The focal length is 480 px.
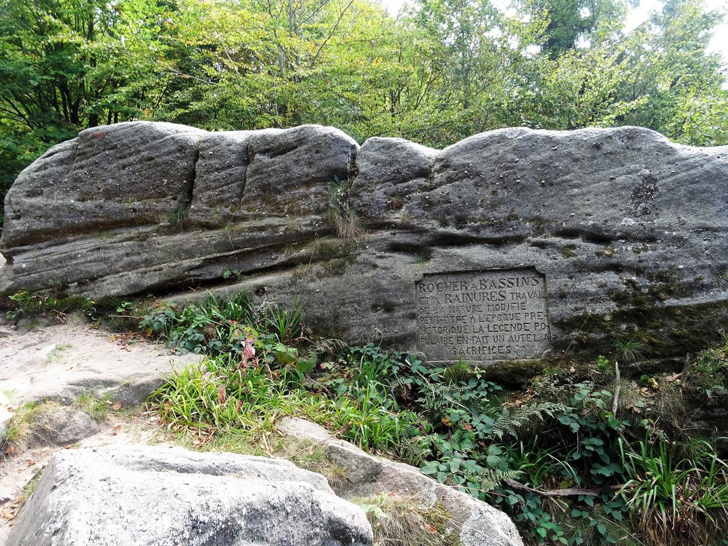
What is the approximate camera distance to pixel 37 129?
1135 centimetres

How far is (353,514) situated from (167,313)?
13.3 feet

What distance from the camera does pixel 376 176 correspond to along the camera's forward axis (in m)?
5.76

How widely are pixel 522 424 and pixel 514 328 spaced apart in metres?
1.04

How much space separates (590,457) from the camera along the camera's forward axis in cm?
419

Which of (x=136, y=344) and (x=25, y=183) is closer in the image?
(x=136, y=344)

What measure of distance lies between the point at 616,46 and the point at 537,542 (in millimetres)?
11764

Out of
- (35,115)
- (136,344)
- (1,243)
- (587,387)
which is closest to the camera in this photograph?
(587,387)

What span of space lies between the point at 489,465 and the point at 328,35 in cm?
1176

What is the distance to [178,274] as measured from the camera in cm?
602

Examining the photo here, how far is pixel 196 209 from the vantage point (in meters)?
6.22

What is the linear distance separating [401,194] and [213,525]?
438cm

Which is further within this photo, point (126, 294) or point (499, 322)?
point (126, 294)

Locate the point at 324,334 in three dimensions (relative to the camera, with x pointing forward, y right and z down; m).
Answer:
(5.45, -0.45, 0.70)

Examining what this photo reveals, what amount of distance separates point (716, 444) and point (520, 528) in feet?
5.98

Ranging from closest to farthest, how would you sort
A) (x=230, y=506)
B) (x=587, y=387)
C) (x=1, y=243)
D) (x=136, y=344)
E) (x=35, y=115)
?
1. (x=230, y=506)
2. (x=587, y=387)
3. (x=136, y=344)
4. (x=1, y=243)
5. (x=35, y=115)

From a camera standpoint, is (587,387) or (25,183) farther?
(25,183)

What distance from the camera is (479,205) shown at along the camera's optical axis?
17.5 feet

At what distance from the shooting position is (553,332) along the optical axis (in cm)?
486

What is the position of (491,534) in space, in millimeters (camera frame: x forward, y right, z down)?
(3111, 825, 1702)

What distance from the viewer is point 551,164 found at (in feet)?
17.1

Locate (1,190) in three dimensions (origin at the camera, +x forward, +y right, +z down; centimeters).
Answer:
(1145, -867, -198)

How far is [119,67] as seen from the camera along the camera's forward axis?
11.5m
